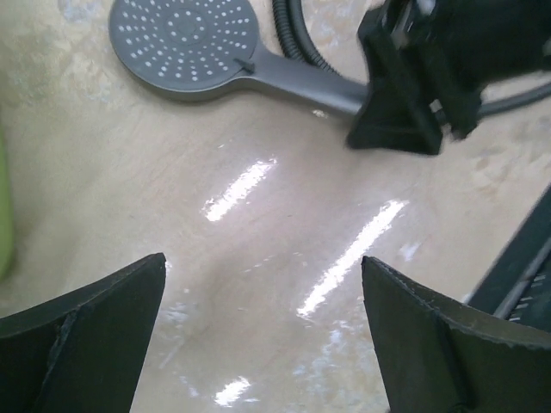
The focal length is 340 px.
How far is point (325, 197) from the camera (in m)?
0.292
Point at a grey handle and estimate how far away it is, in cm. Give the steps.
Location: (337, 95)
Edge pixels: (301, 101), (313, 66)
Size in pixels = sqrt((313 - 301)^2 + (101 - 66)^2) = 37 px
Actual size: about 3.1 cm
Distance from the camera = focal length * actual size / size in pixels = 340 * 3.1 / 37 = 28.5 cm
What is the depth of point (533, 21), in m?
0.151
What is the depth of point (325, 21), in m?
0.322
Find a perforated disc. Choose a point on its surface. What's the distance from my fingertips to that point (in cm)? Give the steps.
Where the fingertips would meet: pixel (262, 264), depth: about 14.8 cm
Perforated disc: pixel (181, 45), depth: about 26.8 cm
Ahead = object depth - fingertip depth = 26.8 - 14.8 = 12.0 cm
Right of the fingertips: about -7.2 cm
Down from the fingertips: about -15.7 cm
Total distance = sqrt(ahead^2 + right^2 + down^2) = sqrt(12.0^2 + (-7.2)^2 + (-15.7)^2) = 21.0 cm
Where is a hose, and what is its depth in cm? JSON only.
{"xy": [297, 45], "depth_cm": 30.2}
